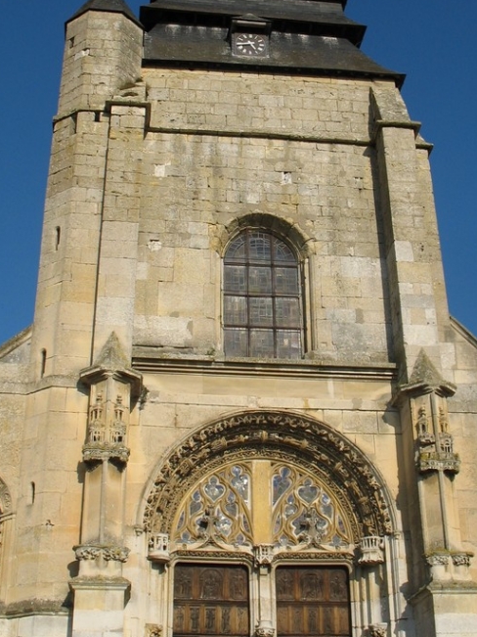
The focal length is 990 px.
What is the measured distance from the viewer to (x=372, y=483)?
12843 mm

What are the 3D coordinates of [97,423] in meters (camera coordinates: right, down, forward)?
(-1.69, 1.25, 11.94)

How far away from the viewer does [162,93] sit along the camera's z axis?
621 inches

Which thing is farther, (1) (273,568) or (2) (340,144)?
(2) (340,144)

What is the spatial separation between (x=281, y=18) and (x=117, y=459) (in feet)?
31.1

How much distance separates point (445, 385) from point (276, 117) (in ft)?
18.1

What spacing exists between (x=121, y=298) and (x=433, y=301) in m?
4.32

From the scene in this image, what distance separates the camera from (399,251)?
14.1 metres

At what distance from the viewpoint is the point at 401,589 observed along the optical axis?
1230 cm

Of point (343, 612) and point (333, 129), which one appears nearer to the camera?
point (343, 612)

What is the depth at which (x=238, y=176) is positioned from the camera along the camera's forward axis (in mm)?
15016

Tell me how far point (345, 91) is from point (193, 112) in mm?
2677

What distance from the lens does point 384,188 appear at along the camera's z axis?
1491cm

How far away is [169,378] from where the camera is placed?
13.1m

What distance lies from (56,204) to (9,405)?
3.06 m

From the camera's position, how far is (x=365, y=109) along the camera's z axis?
53.2 ft

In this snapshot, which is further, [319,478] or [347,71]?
[347,71]

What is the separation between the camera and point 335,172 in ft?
50.3

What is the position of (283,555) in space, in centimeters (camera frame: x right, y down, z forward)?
(58, 303, 1283)

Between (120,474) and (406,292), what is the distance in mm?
4712

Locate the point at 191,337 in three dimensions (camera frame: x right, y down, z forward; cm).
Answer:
(-65, 25, 1360)
